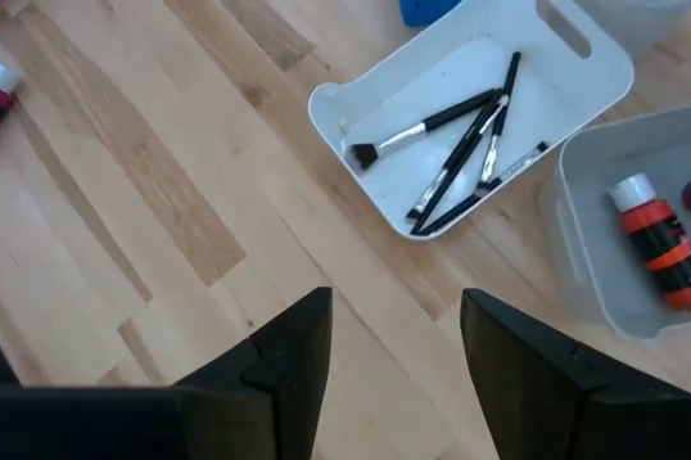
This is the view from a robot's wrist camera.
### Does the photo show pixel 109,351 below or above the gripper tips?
Pixel 109,351 appears below the gripper tips in the photo.

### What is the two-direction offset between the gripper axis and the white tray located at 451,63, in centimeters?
Move the gripper 7.2 centimeters to the right and 6.8 centimeters up.

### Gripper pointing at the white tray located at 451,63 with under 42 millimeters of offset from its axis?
no

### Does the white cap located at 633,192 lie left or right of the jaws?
Right, no doubt.

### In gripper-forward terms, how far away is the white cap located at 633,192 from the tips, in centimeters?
About 20.7 centimeters, forward only.

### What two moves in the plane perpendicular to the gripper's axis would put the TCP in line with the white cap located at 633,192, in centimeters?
To line the gripper up with the white cap located at 633,192 in its own frame, it should move 19.6 centimeters to the right and 2.4 centimeters down.

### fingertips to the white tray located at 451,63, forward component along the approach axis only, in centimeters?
Still 30.6 centimeters.

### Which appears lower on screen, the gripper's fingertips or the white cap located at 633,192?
In the photo, the gripper's fingertips appear lower than the white cap located at 633,192.

